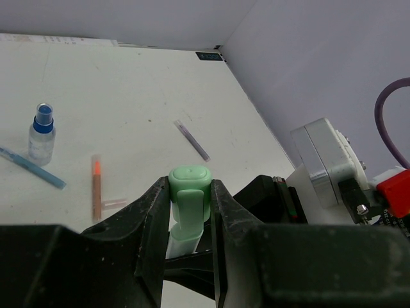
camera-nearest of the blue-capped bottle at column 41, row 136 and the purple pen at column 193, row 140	the blue-capped bottle
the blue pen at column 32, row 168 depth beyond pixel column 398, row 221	0.210 meters
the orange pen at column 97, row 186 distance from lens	0.417 meters
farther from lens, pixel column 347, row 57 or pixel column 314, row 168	pixel column 347, row 57
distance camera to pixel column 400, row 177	0.121 meters
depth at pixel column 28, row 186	0.370 meters
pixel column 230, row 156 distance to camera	0.633 meters
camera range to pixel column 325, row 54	0.679 meters
